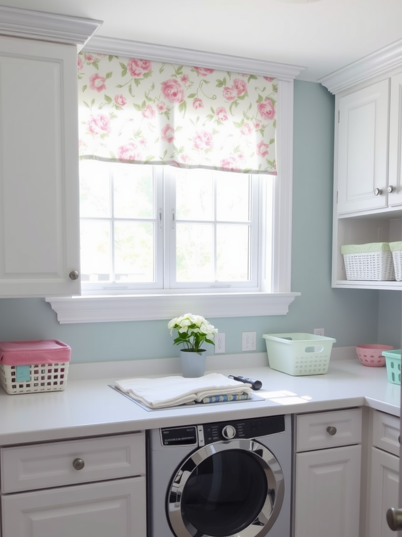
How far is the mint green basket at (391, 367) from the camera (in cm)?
250.8
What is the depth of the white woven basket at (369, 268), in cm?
279.3
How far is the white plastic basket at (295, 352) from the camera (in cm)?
273.0
